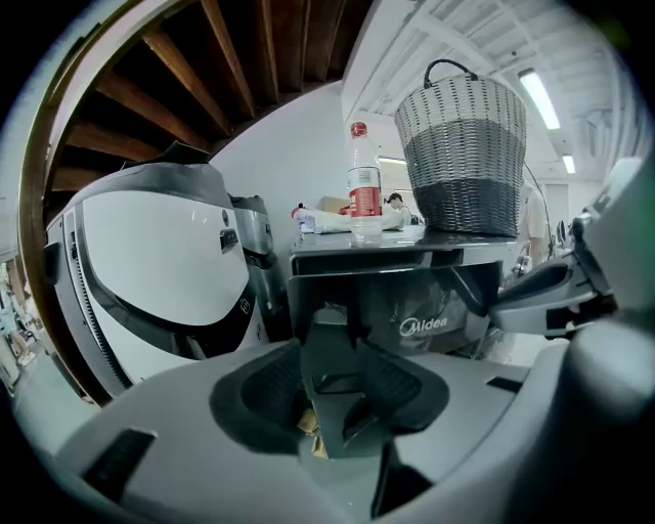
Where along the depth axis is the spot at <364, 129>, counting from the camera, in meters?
~0.246 meters
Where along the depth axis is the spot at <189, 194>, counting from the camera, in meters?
~0.255 meters
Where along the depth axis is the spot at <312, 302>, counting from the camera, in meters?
~0.111 meters
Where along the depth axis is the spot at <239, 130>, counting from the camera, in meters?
~1.075 meters
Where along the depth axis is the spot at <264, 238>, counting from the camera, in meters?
~1.042 meters
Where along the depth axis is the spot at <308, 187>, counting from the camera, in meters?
~1.429 meters
